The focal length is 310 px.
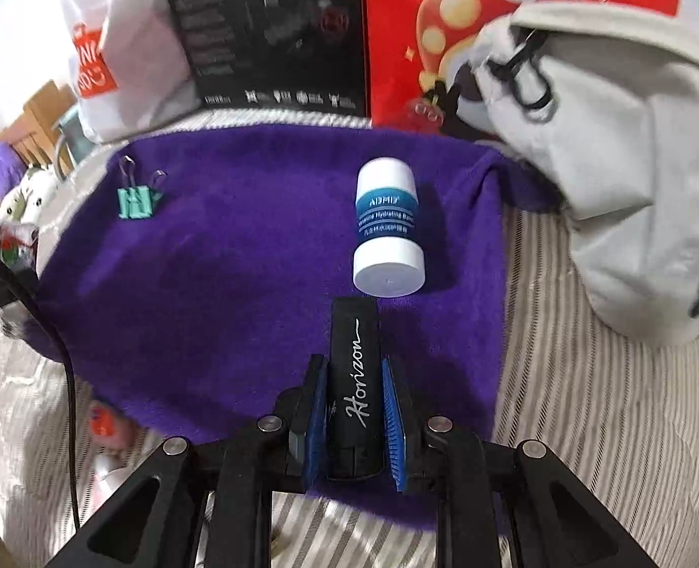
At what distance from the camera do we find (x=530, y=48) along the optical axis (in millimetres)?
98

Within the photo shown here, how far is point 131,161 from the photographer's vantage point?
0.230 m

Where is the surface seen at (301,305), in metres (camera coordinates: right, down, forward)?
(-0.027, 0.012, 0.170)

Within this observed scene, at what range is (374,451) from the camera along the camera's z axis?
0.098m

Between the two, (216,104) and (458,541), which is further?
(216,104)

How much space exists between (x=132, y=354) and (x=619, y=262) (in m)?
0.295

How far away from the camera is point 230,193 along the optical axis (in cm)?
22.0

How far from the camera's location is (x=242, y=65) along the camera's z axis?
245 millimetres

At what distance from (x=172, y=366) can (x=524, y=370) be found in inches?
7.91

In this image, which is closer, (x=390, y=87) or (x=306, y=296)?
(x=306, y=296)

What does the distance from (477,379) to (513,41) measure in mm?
165

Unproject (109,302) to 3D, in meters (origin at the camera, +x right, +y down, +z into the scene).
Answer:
(-0.181, 0.013, 0.183)

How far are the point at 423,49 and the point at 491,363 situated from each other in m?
0.207

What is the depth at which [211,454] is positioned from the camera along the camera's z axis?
2.64 inches

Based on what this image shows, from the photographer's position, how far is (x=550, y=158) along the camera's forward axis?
0.115m

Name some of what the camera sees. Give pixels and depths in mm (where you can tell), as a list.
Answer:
- grey backpack (626,168)
- binder clip (136,199): 212 mm
- purple towel (222,269): 187 mm

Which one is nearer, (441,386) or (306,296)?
(441,386)

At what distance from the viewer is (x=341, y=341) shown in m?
0.123
